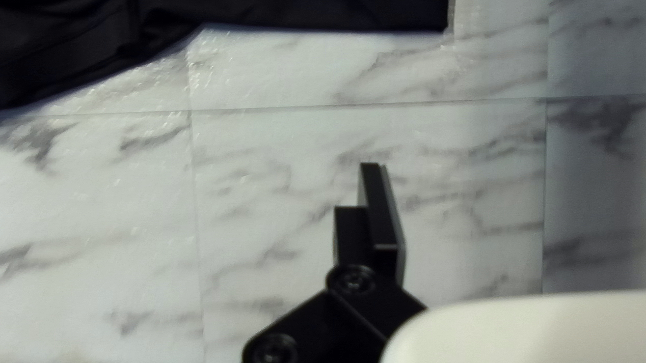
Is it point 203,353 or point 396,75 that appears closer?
point 396,75

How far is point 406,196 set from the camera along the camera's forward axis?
46.9 centimetres

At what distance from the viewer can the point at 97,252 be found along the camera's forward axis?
0.50 metres

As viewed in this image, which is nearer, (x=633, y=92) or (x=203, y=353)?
(x=633, y=92)

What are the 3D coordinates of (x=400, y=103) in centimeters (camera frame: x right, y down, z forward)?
(6.6, -6.6, 45.8)

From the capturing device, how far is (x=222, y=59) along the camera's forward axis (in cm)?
46.6

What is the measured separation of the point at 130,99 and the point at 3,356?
0.952 ft

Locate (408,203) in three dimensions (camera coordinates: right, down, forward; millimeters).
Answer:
(74, 19, 470)

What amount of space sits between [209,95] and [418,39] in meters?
0.19

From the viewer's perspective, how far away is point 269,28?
0.46 meters

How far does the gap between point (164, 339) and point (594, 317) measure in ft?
1.61

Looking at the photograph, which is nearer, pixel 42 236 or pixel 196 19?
pixel 196 19

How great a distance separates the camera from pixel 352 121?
46.4cm

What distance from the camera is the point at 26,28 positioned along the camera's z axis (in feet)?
1.48

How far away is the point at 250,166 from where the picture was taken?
1.567ft

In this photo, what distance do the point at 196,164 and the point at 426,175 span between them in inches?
8.04

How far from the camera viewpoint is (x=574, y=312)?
0.247 ft

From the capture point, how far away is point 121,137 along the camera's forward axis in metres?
0.48

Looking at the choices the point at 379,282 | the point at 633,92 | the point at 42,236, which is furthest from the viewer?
the point at 42,236

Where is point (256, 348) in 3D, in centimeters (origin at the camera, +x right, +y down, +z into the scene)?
(-1.1, 2.9, 9.3)

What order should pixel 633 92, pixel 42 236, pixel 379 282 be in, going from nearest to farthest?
pixel 379 282 → pixel 633 92 → pixel 42 236

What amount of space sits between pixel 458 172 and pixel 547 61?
0.12 meters

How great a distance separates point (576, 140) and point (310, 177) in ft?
0.74
